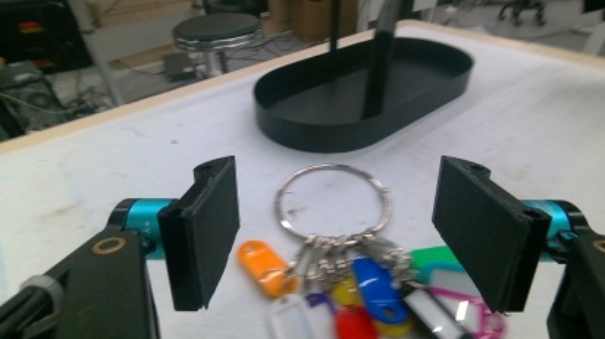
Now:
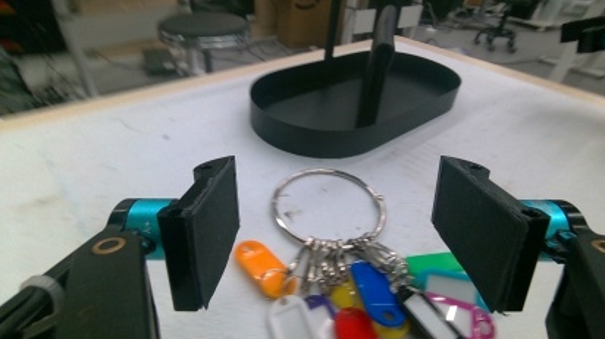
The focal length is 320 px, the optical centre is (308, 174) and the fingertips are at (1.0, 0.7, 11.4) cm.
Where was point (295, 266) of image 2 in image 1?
[296, 264]
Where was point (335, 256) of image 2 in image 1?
[336, 252]
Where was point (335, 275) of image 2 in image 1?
[335, 272]
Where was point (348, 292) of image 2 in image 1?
[349, 289]
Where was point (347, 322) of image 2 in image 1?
[347, 319]
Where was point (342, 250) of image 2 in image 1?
[345, 246]
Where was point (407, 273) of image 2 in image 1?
[409, 268]
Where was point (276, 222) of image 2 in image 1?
[278, 220]
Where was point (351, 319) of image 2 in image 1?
[352, 316]
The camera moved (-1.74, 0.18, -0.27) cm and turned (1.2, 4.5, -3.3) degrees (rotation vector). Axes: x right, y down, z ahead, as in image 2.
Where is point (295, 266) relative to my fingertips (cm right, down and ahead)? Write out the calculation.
Same point in image 1: (296, 264)
Lens distortion: small
Without the rotation = (296, 264) rotated by (-1.2, -4.5, 3.3) degrees = (265, 270)
Disparity in x = 265 - 295 = -30 px
Pixels from centre = 265 - 308 = -43 px
Depth = (focal length * move right - pixels from centre * move ahead) / disparity = (320 * (-1.74) - (-43) * (-0.27)) / (-30) = (-556.8 - 11.61) / (-30) = -568.41 / (-30) = 18.9 cm
Right of the camera = (x - centre x) * depth / focal length = (295 - 308) * 18.9 / 320 = -0.8 cm
Down from the camera = (y - centre y) * depth / focal length = (266 - 174) * 18.9 / 320 = 5.4 cm
Offset = (right, down, depth) - fingertips = (-0.8, 5.4, 18.9) - (1.0, 0.7, 11.4) = (-1.8, 4.7, 7.5) cm
Between the fingers? no
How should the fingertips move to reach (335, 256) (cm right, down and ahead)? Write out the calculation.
Same point in image 1: (336, 252)
Lens distortion: small
Without the rotation = (336, 252) rotated by (-1.2, -4.5, 3.3) degrees = (306, 260)
Disparity in x = 306 - 335 = -29 px
Pixels from centre = 306 - 308 = -2 px
Depth = (focal length * move right - pixels from centre * move ahead) / disparity = (320 * (-1.74) - (-2) * (-0.27)) / (-29) = (-556.8 - 0.54) / (-29) = -557.34 / (-29) = 19.2 cm
Right of the camera = (x - centre x) * depth / focal length = (335 - 308) * 19.2 / 320 = 1.6 cm
Down from the camera = (y - centre y) * depth / focal length = (256 - 174) * 19.2 / 320 = 4.9 cm
Offset = (right, down, depth) - fingertips = (1.6, 4.9, 19.2) - (1.0, 0.7, 11.4) = (0.6, 4.2, 7.8) cm
Between the fingers? no
